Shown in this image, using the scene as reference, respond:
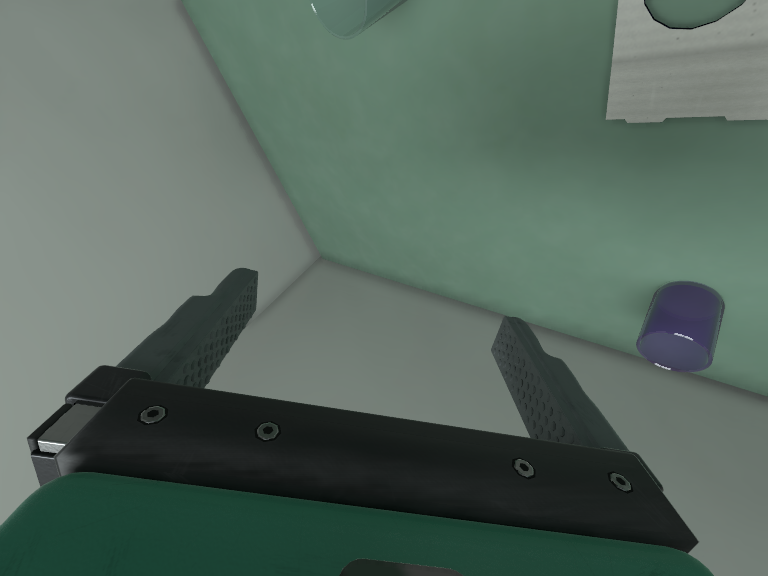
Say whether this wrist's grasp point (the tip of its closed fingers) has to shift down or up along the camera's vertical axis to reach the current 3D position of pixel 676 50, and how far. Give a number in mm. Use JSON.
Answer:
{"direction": "up", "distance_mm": 166}

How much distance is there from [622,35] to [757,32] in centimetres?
6.9

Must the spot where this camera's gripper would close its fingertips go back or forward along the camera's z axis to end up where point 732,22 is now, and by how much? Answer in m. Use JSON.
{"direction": "forward", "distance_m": 0.048}

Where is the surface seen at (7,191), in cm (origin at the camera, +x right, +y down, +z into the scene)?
(-45.1, -11.6, 43.1)

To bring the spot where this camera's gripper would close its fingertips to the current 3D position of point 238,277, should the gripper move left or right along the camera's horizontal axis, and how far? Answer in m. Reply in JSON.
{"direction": "left", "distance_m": 0.057}

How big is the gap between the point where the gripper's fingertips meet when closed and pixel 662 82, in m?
0.262

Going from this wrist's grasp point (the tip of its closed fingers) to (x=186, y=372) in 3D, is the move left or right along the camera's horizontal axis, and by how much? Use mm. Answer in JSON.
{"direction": "left", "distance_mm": 53}

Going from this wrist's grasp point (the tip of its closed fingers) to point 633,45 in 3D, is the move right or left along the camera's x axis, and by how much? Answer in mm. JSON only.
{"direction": "right", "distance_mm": 171}

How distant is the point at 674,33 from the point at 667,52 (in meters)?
0.011

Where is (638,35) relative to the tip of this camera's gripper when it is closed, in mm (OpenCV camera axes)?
(171, -180, 76)

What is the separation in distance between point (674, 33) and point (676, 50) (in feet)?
0.034

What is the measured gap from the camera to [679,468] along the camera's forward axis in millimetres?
359

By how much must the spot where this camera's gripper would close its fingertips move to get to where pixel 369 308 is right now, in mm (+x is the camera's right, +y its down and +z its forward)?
(-25, 26, 491)

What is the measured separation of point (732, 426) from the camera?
37.0cm

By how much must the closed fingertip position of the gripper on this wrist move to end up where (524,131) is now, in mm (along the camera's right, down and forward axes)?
(132, -156, 169)

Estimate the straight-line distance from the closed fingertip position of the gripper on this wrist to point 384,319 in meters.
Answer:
0.462

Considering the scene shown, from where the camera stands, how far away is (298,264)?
0.785 m

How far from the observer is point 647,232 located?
0.330 metres

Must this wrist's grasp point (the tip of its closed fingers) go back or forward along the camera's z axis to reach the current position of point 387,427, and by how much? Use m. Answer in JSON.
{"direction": "back", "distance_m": 0.091}

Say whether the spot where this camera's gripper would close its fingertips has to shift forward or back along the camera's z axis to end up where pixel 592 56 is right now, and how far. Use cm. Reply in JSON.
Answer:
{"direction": "forward", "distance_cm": 10.1}
